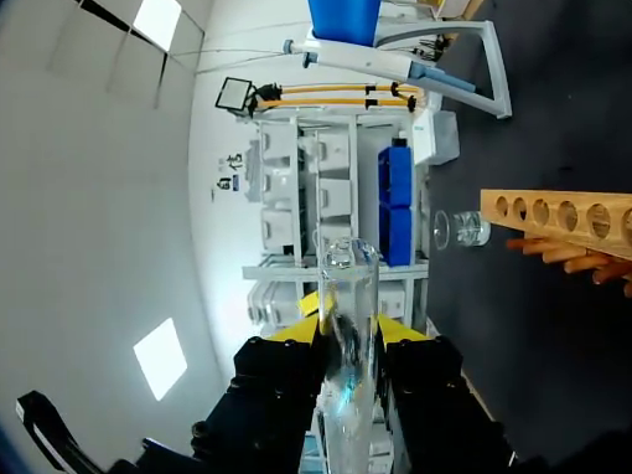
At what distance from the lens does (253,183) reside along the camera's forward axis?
7.894ft

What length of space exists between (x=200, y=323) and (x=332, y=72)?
2970 mm

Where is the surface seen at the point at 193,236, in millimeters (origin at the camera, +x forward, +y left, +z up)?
(2610, 1323, -8)

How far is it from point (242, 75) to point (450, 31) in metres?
2.591

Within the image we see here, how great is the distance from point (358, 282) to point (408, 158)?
1754 millimetres

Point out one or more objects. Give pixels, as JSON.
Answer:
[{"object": "glass beaker", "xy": [460, 230]}]

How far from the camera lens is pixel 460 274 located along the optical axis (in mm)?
479

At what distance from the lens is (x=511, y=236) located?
29.5cm

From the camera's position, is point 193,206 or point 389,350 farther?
point 193,206

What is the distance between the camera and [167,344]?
6.531 ft

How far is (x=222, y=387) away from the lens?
2.928 m

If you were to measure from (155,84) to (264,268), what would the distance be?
1.908 m

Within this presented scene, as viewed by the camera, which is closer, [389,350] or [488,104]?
[389,350]

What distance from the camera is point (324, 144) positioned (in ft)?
5.549

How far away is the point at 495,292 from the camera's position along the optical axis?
33.7cm

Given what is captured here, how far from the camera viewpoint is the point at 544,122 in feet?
0.624

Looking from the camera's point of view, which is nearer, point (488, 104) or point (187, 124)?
point (488, 104)

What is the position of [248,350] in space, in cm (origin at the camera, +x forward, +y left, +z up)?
(9.8, 2.9, -4.6)
